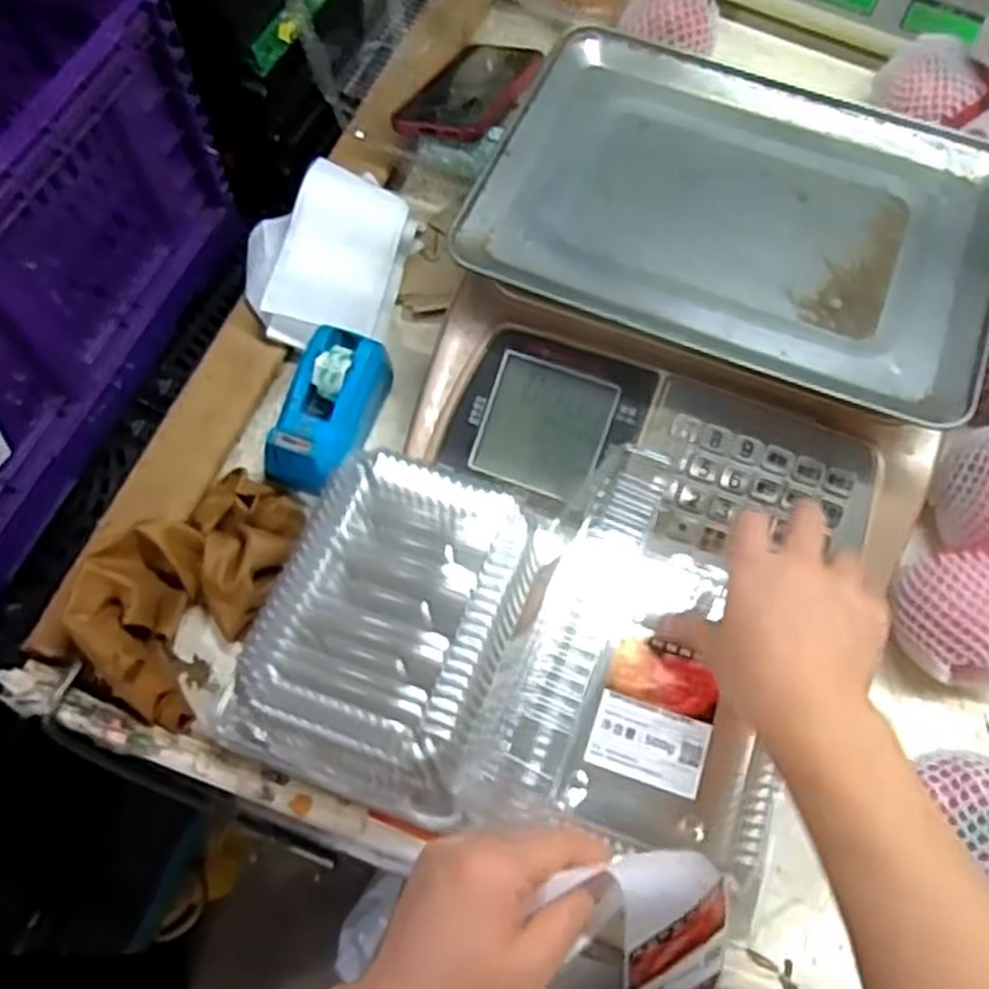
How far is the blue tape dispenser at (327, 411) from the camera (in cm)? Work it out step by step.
Opposite edges: (360, 334), (296, 492)
Actual span ≈ 11.7 cm
Apparent span = √((360 - 296)² + (492 - 334)²) = 170 px
Focal length ≈ 890 px
Distance from the camera = focal length × actual span / apparent span = 890 × 11.7 / 170 = 61.3 cm
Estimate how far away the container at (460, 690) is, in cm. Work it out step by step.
Opposite edges: (242, 754), (760, 758)
Actual span ≈ 29.2 cm
Apparent span = √((760 - 242)² + (758 - 754)²) = 518 px
Distance from the camera = focal length × actual span / apparent span = 890 × 29.2 / 518 = 50.2 cm
